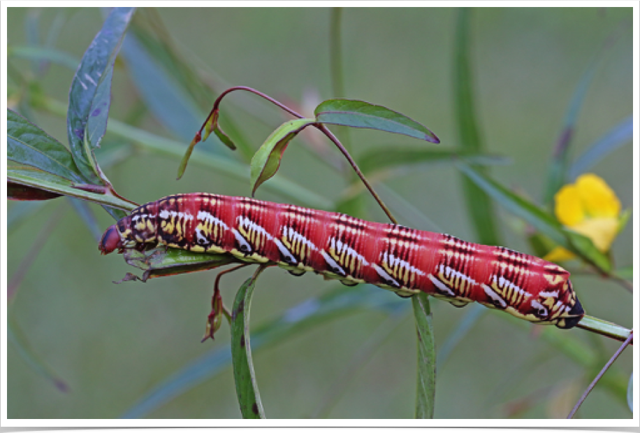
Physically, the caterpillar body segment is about 3 inches in length.
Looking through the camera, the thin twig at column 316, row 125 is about 5 inches away.
